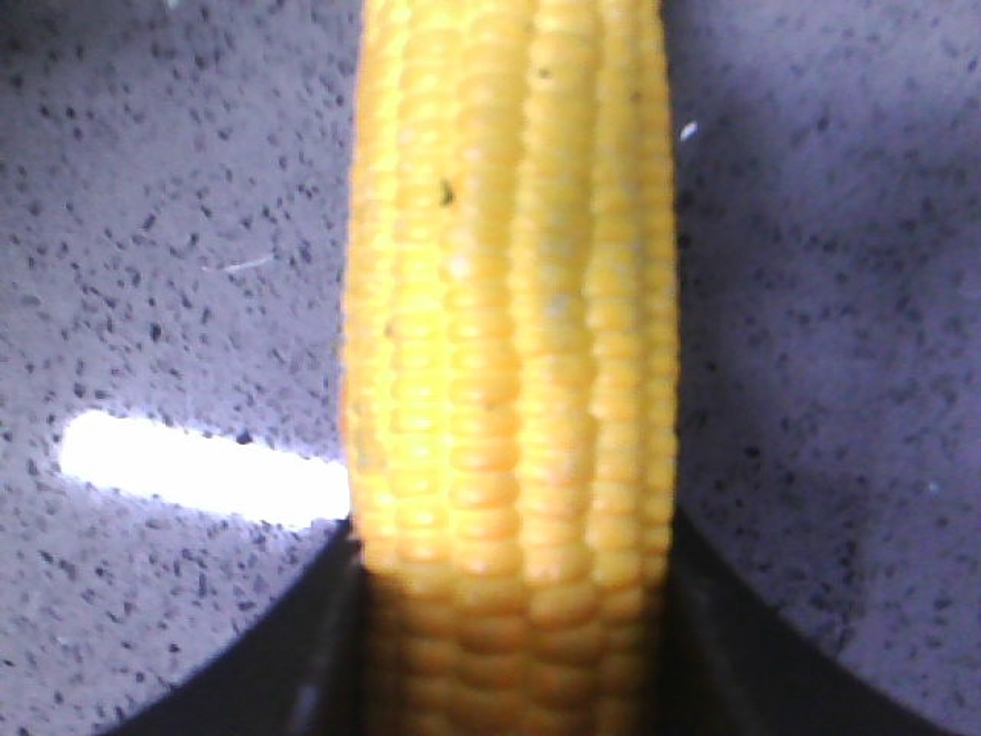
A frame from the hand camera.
1. Calculate the gripper-frame translation, excluding approach, that aligns the gripper with the yellow corn. Use mm. Roughly is fine.
Right: 1mm, up: 46mm.
